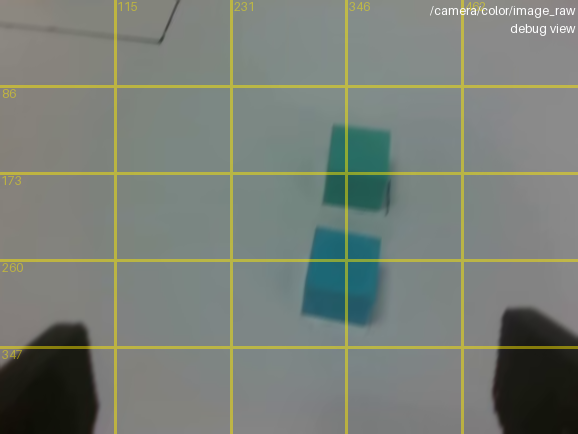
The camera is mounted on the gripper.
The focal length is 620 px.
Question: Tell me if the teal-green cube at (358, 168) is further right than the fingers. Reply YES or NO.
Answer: YES.

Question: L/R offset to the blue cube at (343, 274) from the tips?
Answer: 1.9 in to the right.

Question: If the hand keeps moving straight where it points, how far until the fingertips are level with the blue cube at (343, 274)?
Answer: Approx. 8.3 in.

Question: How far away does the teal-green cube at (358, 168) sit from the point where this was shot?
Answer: Approx. 16.1 in.

